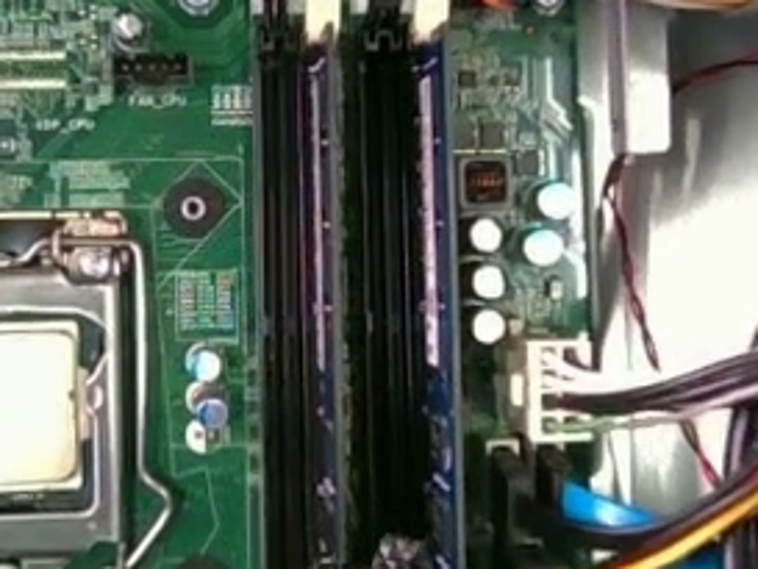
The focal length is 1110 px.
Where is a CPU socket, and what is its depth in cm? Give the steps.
Position in the image: (15, 356)
Endpoints: (6, 215), (17, 559)
Size in pixels = sqrt((17 - 6)^2 + (559 - 215)^2) = 344 px
True size: about 6.7 cm
Depth = focal length * true size / size in pixels = 1110 * 6.7 / 344 = 21.6 cm
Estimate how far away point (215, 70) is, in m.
0.226
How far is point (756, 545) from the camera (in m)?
0.181
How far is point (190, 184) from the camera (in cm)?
22.3
